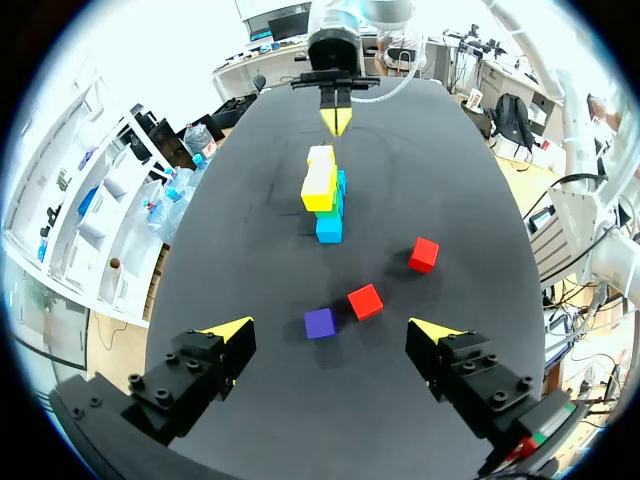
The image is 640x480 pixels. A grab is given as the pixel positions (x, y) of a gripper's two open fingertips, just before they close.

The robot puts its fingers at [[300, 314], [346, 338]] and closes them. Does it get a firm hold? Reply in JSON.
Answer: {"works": true}

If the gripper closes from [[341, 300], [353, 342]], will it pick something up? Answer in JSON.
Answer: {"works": false, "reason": "slips"}

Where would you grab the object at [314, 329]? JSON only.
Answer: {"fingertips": [[302, 328], [344, 322]]}

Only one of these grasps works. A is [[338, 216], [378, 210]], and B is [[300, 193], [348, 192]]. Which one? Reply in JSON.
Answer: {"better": "B", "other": "finger_hits_object"}

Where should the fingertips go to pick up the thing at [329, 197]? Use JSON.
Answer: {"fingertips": [[302, 181], [346, 183]]}

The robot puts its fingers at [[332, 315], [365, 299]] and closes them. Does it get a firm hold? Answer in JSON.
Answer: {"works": false, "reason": "finger_hits_object"}

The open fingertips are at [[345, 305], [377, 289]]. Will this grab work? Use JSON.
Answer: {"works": true}

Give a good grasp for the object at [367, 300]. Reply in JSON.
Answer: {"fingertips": [[345, 314], [384, 295]]}

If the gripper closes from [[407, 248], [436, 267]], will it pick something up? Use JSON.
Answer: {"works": true}

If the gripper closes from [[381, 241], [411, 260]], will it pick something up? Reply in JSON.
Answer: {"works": false, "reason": "finger_hits_object"}

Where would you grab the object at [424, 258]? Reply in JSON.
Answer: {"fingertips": [[404, 251], [438, 266]]}

